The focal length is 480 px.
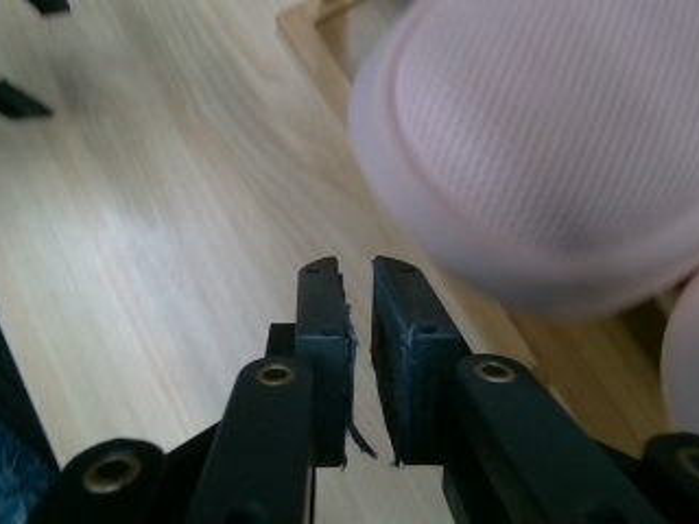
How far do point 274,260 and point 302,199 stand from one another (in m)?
0.046

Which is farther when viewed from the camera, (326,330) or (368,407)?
(368,407)

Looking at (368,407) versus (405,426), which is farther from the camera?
(368,407)

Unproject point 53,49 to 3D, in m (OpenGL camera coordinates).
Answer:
(-0.228, 0.164, -0.348)

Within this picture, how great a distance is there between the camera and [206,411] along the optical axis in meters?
0.302

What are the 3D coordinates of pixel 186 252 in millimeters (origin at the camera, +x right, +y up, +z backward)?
(-112, 7, -320)

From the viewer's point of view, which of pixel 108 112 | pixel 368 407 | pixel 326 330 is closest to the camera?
pixel 326 330

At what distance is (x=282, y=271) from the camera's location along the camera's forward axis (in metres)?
0.317

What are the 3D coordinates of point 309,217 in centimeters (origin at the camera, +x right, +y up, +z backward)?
(-2.8, 3.0, -32.3)

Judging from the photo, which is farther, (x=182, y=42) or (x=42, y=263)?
(x=182, y=42)

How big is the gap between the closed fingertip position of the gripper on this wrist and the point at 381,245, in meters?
0.208

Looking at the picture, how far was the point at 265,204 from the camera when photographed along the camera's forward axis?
0.325 metres

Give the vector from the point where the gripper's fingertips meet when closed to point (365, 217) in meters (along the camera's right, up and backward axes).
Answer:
(0.010, 0.037, -0.210)

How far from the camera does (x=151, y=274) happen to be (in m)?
0.317

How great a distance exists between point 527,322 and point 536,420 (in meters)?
0.259

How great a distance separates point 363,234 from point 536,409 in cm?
25.8

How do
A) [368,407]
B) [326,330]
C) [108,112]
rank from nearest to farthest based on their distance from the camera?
[326,330] → [368,407] → [108,112]

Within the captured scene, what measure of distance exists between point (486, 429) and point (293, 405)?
0.085 ft

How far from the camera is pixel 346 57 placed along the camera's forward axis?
0.339 m

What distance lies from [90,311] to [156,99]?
16.0 cm

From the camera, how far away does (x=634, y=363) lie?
304mm

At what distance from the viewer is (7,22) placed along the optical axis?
0.352 metres

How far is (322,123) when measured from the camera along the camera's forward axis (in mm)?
335

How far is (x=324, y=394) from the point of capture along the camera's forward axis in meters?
0.082

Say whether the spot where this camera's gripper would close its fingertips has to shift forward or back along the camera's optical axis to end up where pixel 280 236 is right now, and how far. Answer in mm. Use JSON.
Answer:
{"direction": "forward", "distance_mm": 208}

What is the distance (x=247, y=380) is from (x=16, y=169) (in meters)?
0.358

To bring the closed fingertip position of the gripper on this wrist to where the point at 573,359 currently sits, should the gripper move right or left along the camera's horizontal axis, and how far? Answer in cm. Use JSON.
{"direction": "right", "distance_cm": 13.7}
